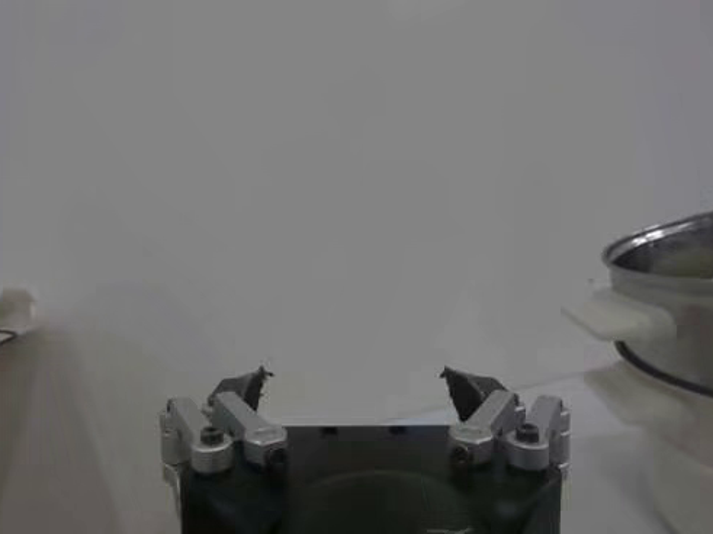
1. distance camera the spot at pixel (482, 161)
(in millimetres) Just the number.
635
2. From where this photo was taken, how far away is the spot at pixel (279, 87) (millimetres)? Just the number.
600
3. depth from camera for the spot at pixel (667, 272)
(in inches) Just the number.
17.1
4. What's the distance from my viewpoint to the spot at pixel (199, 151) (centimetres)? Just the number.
60.8
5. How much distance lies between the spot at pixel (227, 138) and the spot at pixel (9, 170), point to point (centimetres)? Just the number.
28.9
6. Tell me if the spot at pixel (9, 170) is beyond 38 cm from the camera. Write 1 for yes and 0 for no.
1
